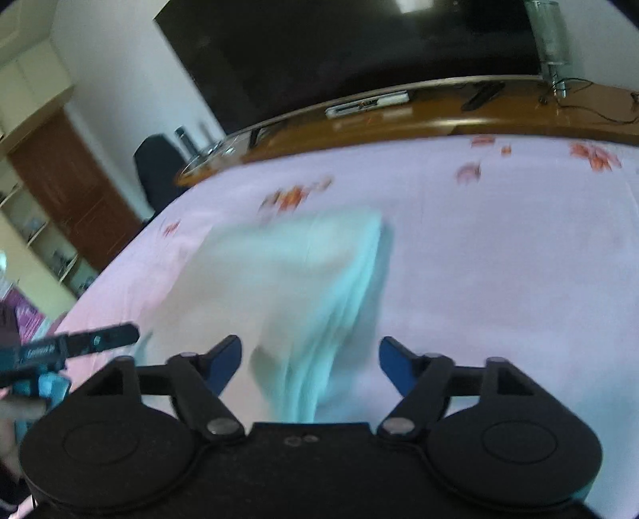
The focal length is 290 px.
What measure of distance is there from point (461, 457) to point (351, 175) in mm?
338

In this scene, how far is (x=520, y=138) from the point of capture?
0.263 meters

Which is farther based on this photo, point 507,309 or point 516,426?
point 507,309

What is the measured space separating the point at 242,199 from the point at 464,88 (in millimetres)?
656

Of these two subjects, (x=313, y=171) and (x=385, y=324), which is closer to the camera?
(x=385, y=324)

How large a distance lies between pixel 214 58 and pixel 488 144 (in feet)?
3.261

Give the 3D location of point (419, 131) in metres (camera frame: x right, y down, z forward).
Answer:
(0.246, -0.320, 0.597)

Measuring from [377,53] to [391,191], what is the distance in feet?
1.965

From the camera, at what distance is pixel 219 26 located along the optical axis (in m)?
0.708

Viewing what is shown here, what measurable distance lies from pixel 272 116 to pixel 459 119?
2.166ft

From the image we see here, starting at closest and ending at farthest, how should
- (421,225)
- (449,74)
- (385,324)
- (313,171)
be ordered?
(385,324) < (421,225) < (313,171) < (449,74)

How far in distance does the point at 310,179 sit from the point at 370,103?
21.58 inches

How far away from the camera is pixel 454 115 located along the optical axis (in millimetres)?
552

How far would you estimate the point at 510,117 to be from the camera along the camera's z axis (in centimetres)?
46.1

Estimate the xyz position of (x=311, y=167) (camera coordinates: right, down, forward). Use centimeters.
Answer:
(0.1, -15.0, 41.0)

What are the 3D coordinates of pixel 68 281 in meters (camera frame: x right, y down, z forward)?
(-2.489, 0.096, 2.329)

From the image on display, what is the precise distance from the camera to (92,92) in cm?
168.7

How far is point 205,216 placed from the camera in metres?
0.446

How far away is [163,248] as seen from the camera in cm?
43.4

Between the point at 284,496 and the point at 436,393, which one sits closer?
the point at 284,496

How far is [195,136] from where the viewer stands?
162.8 centimetres

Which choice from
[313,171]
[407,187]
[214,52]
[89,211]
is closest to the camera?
[407,187]

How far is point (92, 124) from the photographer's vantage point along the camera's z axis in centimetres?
210.4
